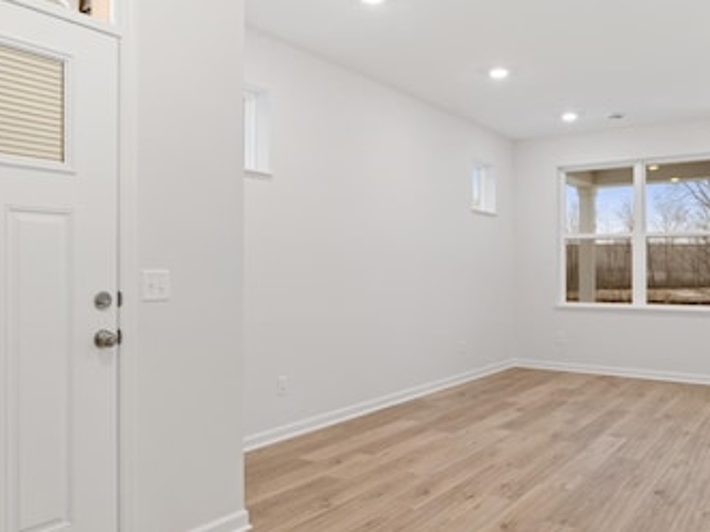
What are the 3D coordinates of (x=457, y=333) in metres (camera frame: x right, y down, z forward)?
(1.07, 0.69, 6.23)

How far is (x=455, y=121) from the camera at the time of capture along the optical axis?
622 cm

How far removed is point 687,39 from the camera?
401 cm

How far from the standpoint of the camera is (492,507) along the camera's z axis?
2978 mm

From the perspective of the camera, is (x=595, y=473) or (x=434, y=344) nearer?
(x=595, y=473)

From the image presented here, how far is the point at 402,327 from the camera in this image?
17.8ft

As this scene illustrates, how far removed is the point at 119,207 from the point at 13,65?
1.82ft

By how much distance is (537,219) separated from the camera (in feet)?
23.5

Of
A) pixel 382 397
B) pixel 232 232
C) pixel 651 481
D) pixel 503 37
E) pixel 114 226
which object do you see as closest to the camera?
pixel 114 226

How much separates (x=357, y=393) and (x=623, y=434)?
2005mm

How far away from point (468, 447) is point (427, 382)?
177 cm

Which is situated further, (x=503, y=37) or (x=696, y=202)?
(x=696, y=202)

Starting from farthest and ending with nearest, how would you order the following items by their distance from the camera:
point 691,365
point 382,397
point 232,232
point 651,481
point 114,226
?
point 691,365 → point 382,397 → point 651,481 → point 232,232 → point 114,226

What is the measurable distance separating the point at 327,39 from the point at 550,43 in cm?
154

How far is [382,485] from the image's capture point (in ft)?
10.8

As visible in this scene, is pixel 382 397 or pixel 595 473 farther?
pixel 382 397

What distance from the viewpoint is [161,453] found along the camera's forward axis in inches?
96.7

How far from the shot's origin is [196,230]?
8.51ft

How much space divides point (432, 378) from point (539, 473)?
7.81ft

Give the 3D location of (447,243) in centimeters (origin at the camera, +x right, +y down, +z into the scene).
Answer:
(93, -22, 604)

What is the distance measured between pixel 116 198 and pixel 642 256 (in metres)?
5.94

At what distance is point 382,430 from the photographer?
14.6 ft

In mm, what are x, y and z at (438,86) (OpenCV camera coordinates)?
(742, -1552, 5302)
